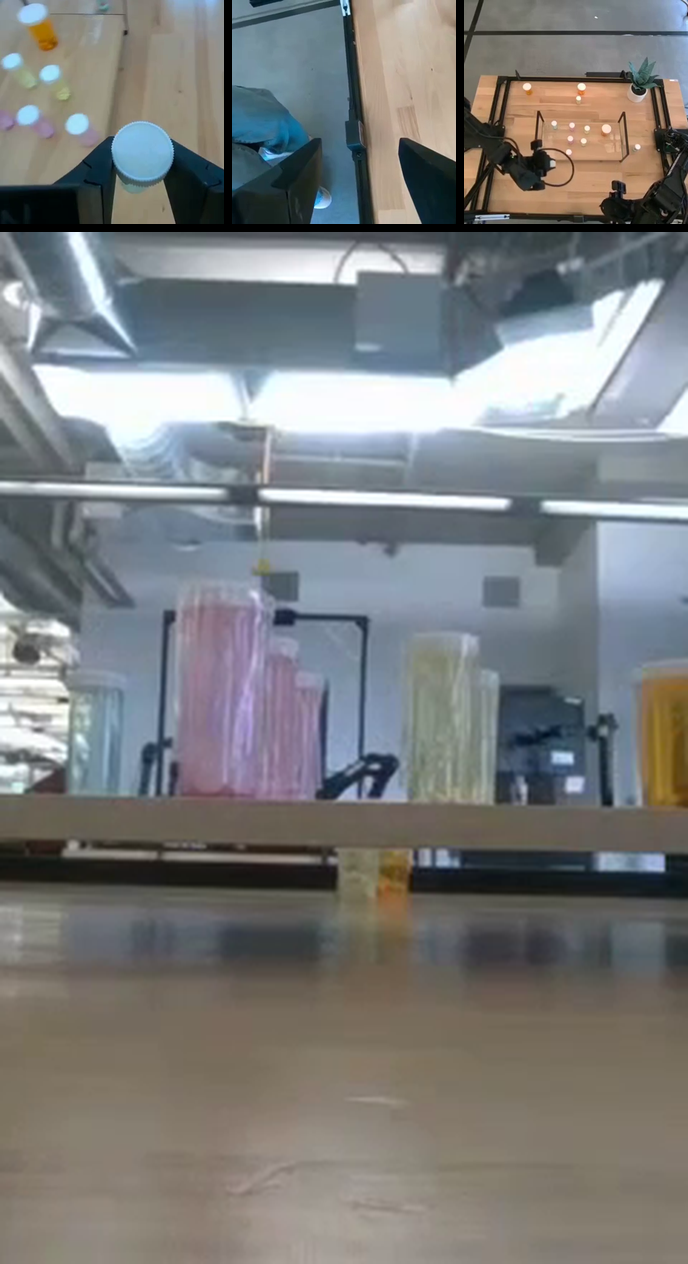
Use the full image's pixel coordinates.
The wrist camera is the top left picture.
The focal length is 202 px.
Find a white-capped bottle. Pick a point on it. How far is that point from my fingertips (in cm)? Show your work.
Where the fingertips would meet: at (138, 148), depth ≈ 11.0 cm
White-capped bottle: at (141, 152), depth ≈ 8.6 cm
Forward = object depth - fingertip depth = 8.6 - 11.0 = -2.4 cm
Right of the fingertips ≈ -0.1 cm
Down from the fingertips ≈ -0.2 cm
Total distance = √(forward² + right² + down²) = √((-2.4)² + (-0.1)² + (-0.2)²) = 2.4 cm
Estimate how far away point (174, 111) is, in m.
0.35
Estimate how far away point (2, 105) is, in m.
0.33
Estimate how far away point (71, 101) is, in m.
0.32
